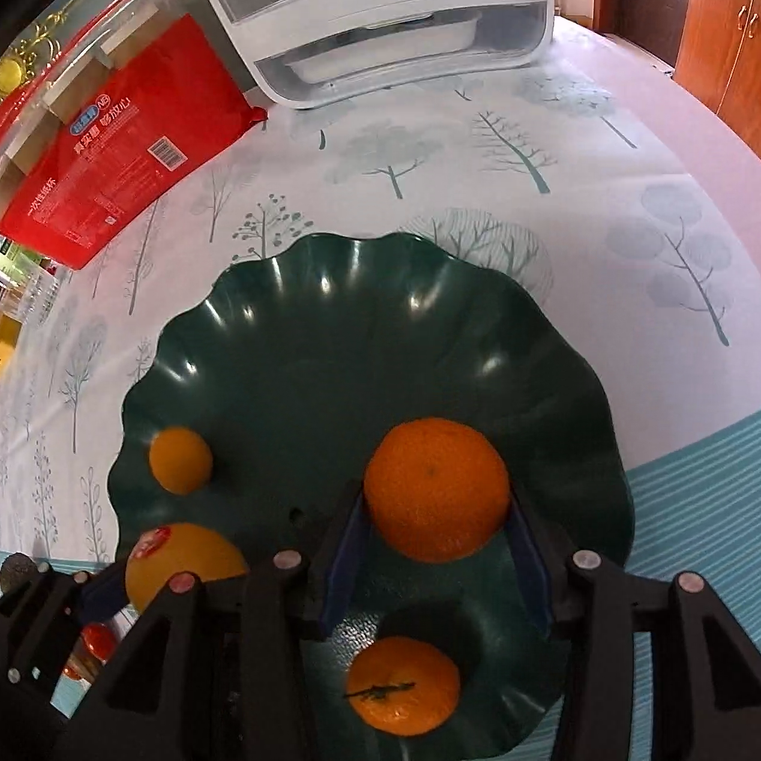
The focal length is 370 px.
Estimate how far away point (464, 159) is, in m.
0.185
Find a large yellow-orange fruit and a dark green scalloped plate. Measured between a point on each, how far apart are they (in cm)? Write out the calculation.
Large yellow-orange fruit: at (435, 480), depth ~ 10.0 cm
Dark green scalloped plate: at (308, 350), depth ~ 15.4 cm
Difference across the image ~ 7.0 cm
Depth difference = 15.4 - 10.0 = 5.4 cm
Total distance = sqrt(difference across the image**2 + depth difference**2) = sqrt(7.0**2 + 5.4**2) = 8.8 cm
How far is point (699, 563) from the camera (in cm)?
11.2
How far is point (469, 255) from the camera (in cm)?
16.5
